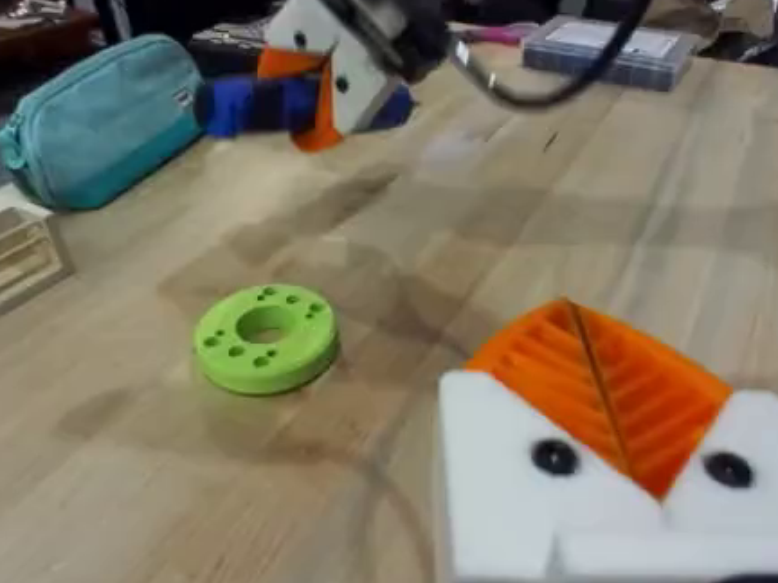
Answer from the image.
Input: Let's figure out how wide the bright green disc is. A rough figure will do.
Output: Around 88 millimeters.
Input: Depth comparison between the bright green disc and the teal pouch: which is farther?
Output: The teal pouch.
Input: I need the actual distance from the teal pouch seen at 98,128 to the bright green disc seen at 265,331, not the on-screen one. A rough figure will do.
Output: Around 280 millimeters.
